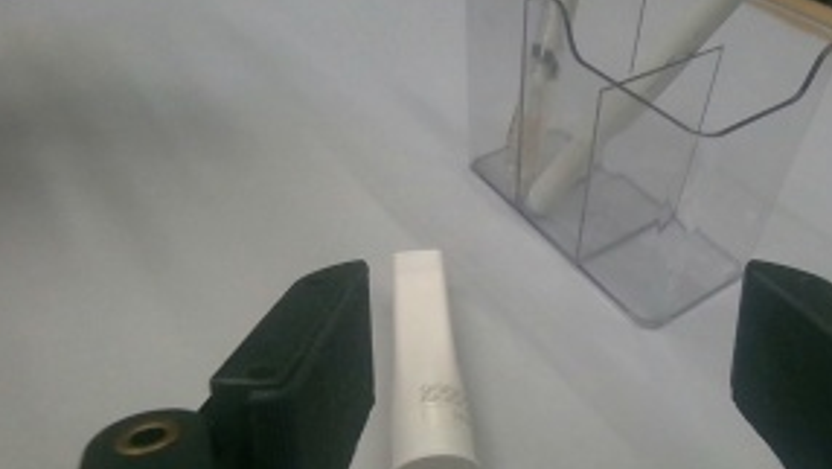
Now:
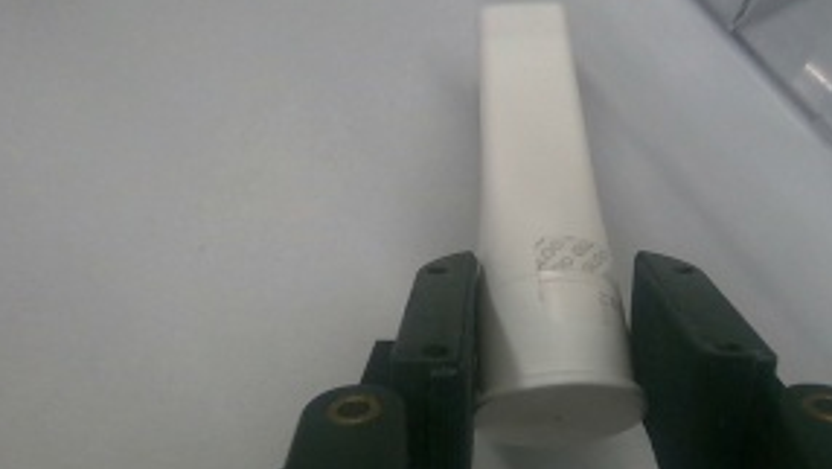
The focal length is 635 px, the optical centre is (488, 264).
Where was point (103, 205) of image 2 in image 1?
[185, 369]
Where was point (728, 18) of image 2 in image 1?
[576, 258]
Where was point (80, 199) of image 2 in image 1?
[171, 366]
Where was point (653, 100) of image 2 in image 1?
[528, 304]
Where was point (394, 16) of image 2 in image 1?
[371, 262]
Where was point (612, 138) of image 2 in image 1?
[502, 325]
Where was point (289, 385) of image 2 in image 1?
out of view
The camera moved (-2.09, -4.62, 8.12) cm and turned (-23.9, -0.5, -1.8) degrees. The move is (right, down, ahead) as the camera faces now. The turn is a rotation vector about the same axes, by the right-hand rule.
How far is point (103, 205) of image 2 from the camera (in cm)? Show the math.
Match in image 1: (185, 369)
Lens distortion: small
Without the rotation = (185, 369) rotated by (23.9, 0.5, 1.8) degrees = (186, 90)
Shift in y = 90 - 205 = -115 px
Pixels from centre = 90 - 264 = -174 px
Depth = (focal length × move down - pixels from centre × move ahead) / shift = (635 × (-4.62) - (-174) × 8.12) / (-115) = (-2933.7 - (-1412.88)) / (-115) = -1520.82 / (-115) = 13.2 cm
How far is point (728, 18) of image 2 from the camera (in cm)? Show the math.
Match in image 1: (576, 258)
Lens distortion: small
Without the rotation = (576, 258) rotated by (23.9, 0.5, 1.8) degrees = (595, -21)
Shift in x = 595 - 728 = -133 px
Pixels from centre = 595 - 488 = 107 px
Depth = (focal length × move right - pixels from centre × move ahead) / shift = (635 × (-2.09) - 107 × 8.12) / (-133) = (-1327.15 - 868.84) / (-133) = -2195.99 / (-133) = 16.5 cm
